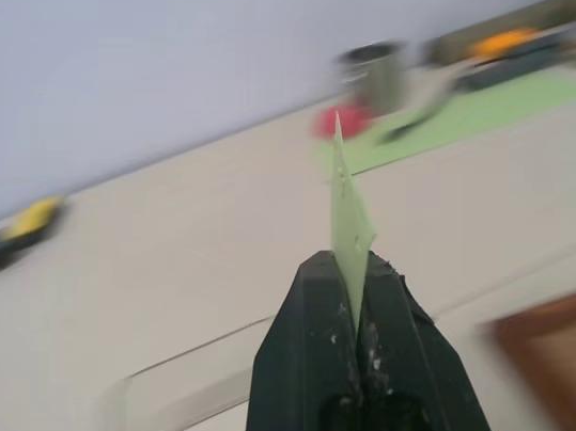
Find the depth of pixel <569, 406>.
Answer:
18.4 cm.
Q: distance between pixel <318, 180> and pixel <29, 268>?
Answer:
32.1 cm or so.
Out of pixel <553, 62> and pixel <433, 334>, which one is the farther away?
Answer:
Pixel <553, 62>, I'd say.
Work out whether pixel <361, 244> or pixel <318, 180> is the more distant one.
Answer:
I think pixel <318, 180>.
